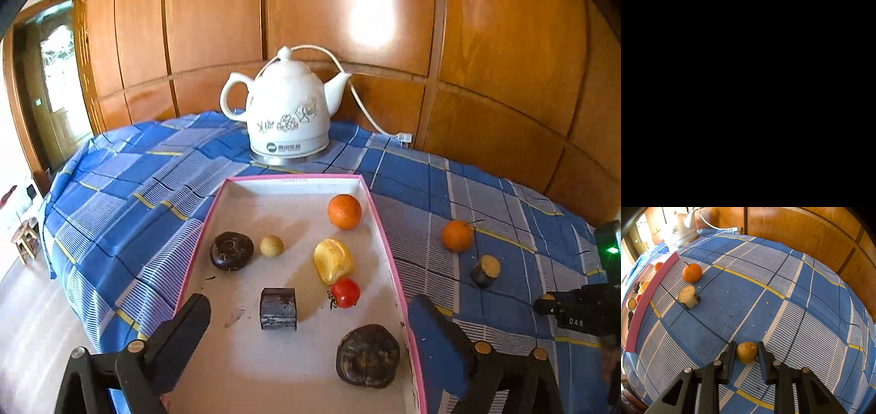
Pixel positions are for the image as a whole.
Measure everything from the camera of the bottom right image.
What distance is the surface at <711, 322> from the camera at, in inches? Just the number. 5.3
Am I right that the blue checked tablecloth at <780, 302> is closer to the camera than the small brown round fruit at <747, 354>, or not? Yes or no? no
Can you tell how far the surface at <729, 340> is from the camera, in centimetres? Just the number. 12.5
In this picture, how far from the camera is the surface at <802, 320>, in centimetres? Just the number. 13.7
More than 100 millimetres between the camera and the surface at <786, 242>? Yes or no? yes
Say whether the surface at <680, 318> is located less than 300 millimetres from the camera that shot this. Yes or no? yes
